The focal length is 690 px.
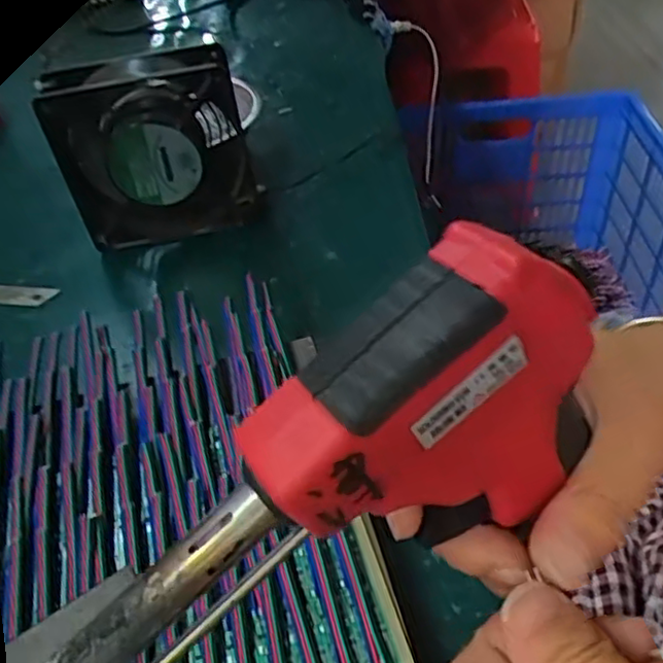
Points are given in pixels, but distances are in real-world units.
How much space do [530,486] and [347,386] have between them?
78 mm

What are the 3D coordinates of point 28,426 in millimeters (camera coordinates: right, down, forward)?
(-147, 46, 333)

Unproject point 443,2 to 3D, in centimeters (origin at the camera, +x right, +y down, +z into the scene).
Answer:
(17.5, -51.6, 108.1)

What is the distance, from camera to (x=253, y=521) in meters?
0.15

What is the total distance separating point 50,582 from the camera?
0.28 metres

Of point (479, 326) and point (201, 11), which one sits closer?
point (479, 326)

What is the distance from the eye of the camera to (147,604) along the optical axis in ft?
0.50

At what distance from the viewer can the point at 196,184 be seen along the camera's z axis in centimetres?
46.4

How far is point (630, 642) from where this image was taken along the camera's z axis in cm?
18.9

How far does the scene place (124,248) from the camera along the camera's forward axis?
0.49 meters

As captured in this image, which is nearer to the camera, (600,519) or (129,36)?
(600,519)

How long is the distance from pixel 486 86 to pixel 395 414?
1363 millimetres

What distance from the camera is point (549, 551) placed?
19.1cm

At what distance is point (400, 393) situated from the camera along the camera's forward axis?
0.15m

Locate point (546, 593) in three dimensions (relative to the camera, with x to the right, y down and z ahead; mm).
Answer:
(57, 70, 183)

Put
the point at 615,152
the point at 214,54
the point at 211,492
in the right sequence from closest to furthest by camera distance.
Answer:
the point at 211,492, the point at 214,54, the point at 615,152

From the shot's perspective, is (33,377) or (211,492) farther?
(33,377)

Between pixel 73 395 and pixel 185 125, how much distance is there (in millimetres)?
198

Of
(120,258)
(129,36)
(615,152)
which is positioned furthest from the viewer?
(615,152)

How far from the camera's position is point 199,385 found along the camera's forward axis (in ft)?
1.13

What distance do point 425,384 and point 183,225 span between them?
368 millimetres

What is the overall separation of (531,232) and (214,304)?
3.333 ft

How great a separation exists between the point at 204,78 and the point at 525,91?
1.24 meters
